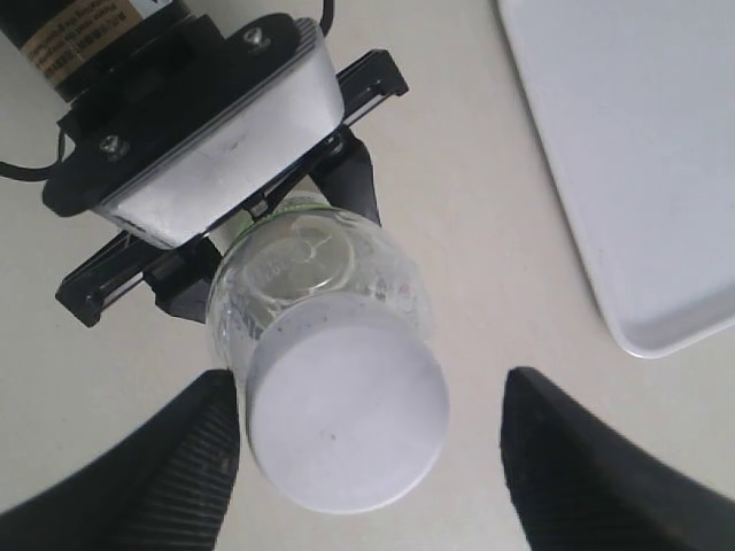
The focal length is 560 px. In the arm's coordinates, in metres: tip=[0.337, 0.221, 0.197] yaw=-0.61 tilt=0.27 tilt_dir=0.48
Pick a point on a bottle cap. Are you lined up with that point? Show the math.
Bottle cap: at (348, 431)
Where the gripper would land: (373, 410)
Error right in the image: about -0.007 m
Error up in the image: about 0.003 m
Image right, in the arm's axes = (cos(yaw), sin(yaw)) = (cos(-0.61), sin(-0.61)) = (0.820, -0.573)
Image up, in the arm's axes = (-sin(yaw), cos(yaw)) = (0.573, 0.820)
Move = error right * image right + error up * image up = -0.007 * (0.820, -0.573) + 0.003 * (0.573, 0.820) = (-0.004, 0.006) m
New position = tip + move = (0.337, 0.221) + (-0.004, 0.006) = (0.333, 0.227) m
Distance to move = sqrt((-0.004)^2 + 0.006^2) = 0.007 m
Lined up (within 0.02 m)? 0.007 < 0.02, so yes
